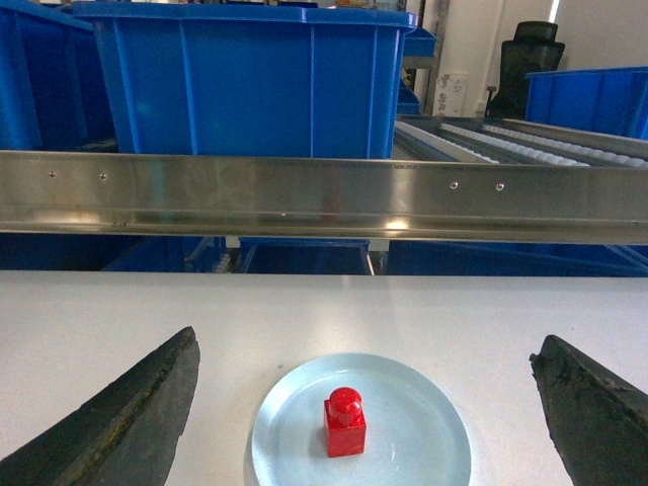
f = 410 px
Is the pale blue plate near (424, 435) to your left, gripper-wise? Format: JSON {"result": false}
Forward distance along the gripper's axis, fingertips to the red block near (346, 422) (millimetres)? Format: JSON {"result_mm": 137}
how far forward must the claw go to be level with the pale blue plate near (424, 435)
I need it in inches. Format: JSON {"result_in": 6.0}
